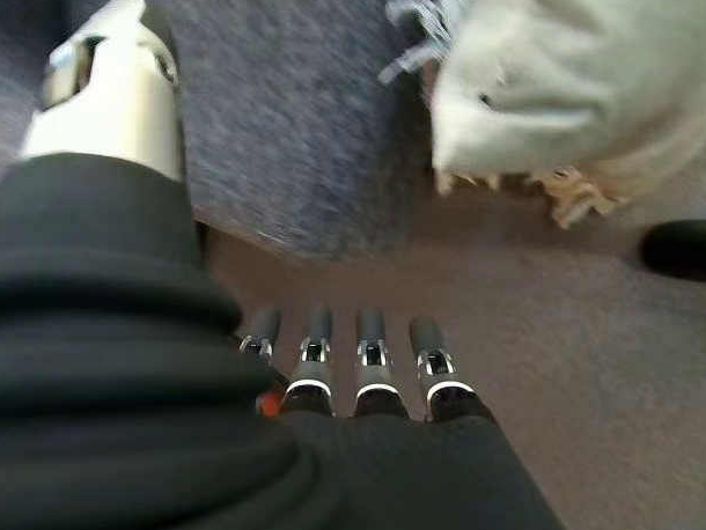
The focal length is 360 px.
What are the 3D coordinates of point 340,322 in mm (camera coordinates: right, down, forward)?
(-27, 116, 755)

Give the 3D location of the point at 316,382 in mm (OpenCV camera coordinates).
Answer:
(-12, 37, 118)

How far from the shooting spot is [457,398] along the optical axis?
0.358 ft

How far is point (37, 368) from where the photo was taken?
0.04 metres

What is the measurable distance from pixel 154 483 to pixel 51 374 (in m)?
0.02

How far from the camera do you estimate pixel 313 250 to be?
28.3 cm

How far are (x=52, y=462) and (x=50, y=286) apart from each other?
0.066 ft

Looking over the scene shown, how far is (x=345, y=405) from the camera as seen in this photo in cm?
77.5

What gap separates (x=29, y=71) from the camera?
0.38 meters

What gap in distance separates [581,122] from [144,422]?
26.0cm

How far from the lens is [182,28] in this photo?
297 millimetres

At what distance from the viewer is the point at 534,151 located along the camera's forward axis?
8.96 inches

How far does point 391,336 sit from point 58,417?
0.66 meters

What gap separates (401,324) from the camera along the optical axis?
675mm

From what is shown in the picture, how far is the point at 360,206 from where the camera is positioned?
0.27m

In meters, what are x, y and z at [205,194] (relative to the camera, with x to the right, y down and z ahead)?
(-0.135, -0.065, 0.320)
